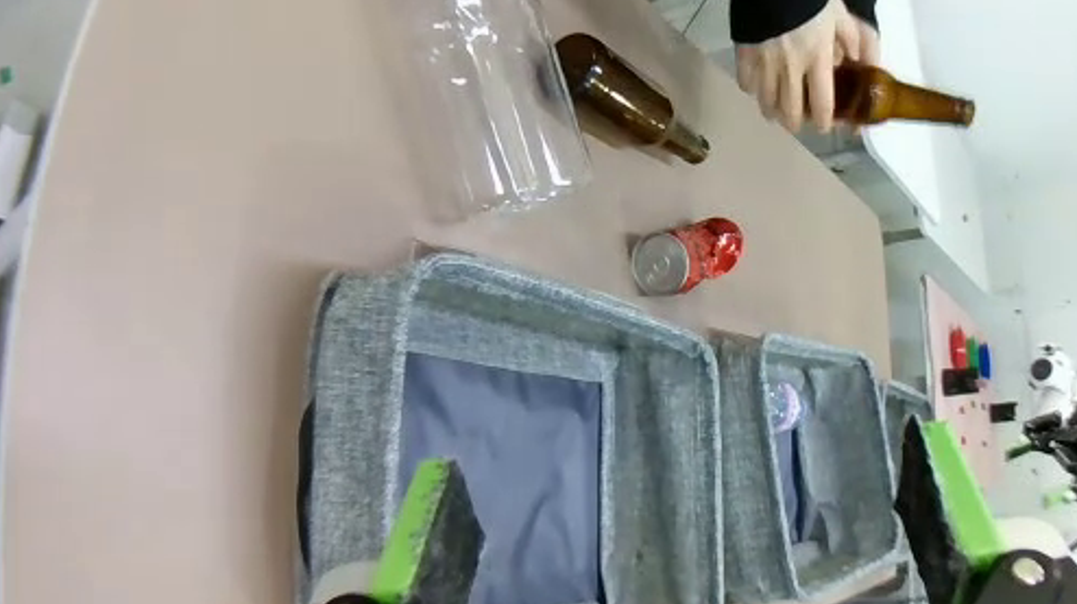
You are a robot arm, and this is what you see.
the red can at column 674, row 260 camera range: 24.2 inches
